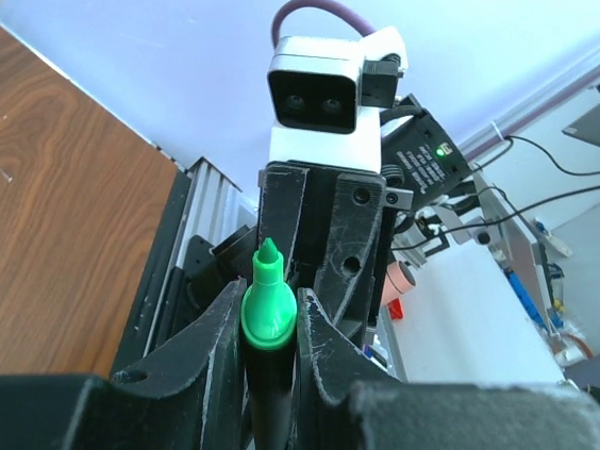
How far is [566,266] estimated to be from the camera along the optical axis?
240.1cm

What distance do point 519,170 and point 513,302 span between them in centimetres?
93.6

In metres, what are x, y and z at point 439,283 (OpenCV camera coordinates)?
(0.949, 0.398, 2.823)

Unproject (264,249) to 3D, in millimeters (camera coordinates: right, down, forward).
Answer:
(-10, 7, 111)

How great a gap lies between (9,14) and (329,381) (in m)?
0.732

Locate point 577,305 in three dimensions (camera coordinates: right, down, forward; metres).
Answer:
(1.489, 0.435, 2.222)

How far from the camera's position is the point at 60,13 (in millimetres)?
580

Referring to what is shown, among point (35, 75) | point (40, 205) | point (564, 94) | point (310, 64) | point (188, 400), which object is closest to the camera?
point (188, 400)

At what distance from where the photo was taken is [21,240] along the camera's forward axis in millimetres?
387

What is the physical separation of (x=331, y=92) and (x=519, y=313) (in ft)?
8.259

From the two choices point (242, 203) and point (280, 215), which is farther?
point (242, 203)

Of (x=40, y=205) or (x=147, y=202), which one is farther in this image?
(x=147, y=202)

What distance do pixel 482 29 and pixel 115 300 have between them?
2.047 ft

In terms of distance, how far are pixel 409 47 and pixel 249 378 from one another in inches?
24.48

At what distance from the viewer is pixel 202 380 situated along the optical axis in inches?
2.94

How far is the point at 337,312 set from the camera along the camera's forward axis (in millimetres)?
183

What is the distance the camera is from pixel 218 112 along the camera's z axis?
68.6 cm

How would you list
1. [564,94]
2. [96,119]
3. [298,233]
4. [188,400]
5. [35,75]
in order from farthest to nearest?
[564,94] → [96,119] → [35,75] → [298,233] → [188,400]

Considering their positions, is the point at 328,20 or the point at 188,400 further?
the point at 328,20

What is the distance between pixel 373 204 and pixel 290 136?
0.059 meters

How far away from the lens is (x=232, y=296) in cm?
12.6

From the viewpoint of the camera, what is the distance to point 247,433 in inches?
6.41

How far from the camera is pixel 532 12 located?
0.603m
